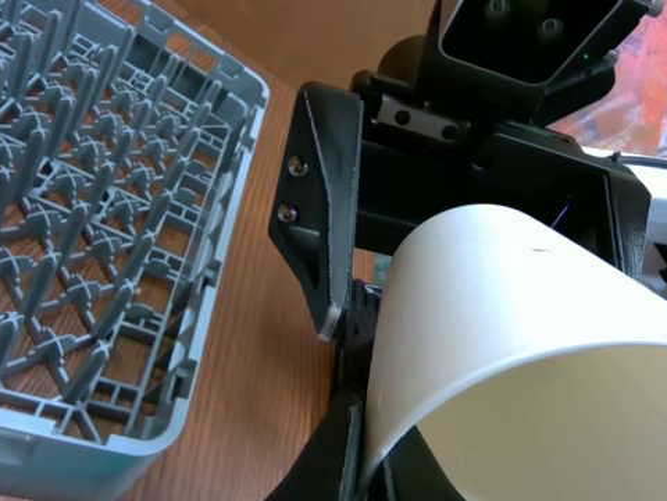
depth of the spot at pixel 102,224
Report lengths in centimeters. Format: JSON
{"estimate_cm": 43.9}
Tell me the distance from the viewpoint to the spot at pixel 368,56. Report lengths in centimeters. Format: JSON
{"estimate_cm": 80.4}
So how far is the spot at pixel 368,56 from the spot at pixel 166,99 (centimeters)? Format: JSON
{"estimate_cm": 37.9}
